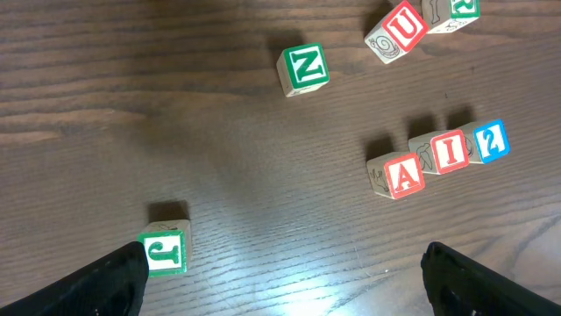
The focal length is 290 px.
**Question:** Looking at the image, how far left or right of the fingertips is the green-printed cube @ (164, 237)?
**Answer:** It's 7.8 centimeters to the left.

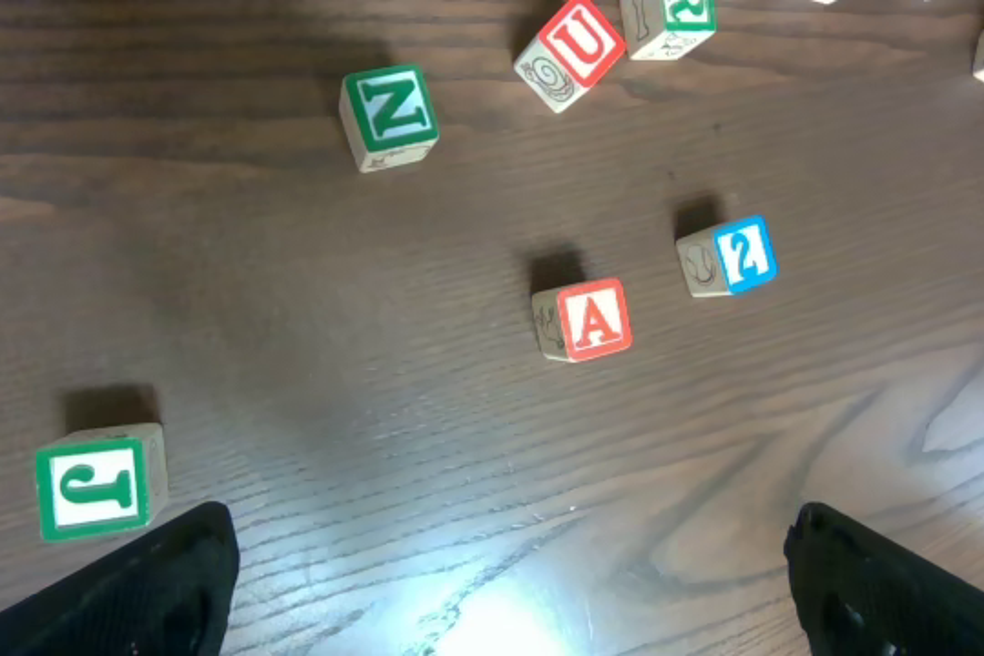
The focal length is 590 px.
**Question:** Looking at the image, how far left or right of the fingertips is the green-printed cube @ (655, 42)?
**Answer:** It's 6.6 centimeters to the right.

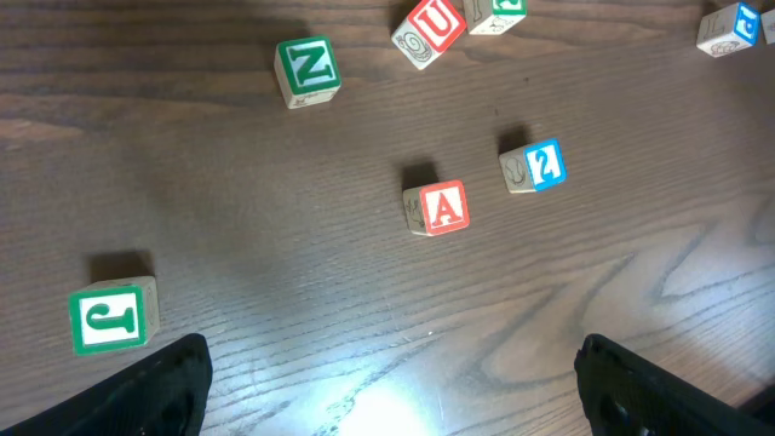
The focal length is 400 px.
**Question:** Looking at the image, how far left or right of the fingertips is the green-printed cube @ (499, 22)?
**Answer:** It's 7.4 centimeters to the right.

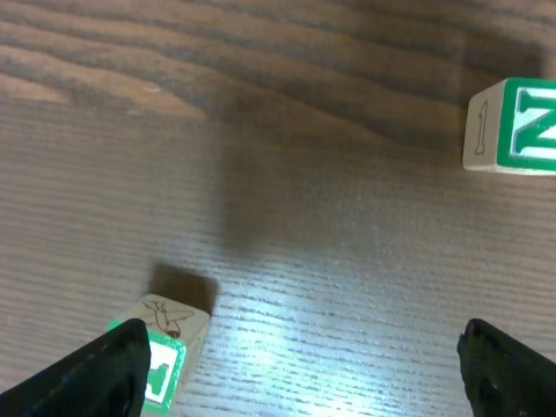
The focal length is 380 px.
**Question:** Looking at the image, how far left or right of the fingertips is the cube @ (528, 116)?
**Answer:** It's 7.5 centimeters to the right.

